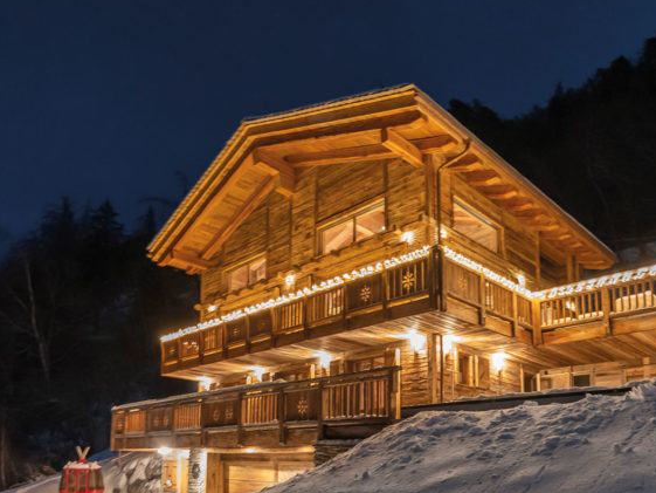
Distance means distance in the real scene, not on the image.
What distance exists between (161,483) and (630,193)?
29.0m

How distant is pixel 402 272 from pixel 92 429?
102 feet

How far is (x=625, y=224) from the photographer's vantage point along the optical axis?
36.8m

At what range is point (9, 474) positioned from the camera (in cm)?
3913

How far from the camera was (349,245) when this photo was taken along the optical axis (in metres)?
17.8

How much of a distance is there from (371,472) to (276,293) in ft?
40.7

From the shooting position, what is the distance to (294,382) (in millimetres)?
14065

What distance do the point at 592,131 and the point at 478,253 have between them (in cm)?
2549

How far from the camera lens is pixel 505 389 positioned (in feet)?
55.6

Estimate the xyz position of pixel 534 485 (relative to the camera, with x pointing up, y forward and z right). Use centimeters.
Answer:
(-221, 607, 192)

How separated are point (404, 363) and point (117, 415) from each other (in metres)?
11.1

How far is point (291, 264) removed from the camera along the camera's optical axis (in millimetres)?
19936

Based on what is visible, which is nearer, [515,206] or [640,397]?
[640,397]

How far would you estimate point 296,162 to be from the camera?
20207mm

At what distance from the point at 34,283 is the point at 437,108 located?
117 ft

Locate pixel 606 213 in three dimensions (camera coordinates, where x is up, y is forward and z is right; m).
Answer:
(1.91, 37.52, 16.42)

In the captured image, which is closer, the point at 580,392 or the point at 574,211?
the point at 580,392

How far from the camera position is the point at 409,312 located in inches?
536

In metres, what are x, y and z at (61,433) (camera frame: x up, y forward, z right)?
(-10.37, 40.39, -14.58)

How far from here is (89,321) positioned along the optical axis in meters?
44.4

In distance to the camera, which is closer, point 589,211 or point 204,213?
point 204,213

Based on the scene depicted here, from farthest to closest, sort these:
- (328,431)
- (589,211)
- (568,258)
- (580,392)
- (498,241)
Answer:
(589,211)
(568,258)
(498,241)
(328,431)
(580,392)

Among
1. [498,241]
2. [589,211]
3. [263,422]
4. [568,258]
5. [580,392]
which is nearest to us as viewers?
[580,392]
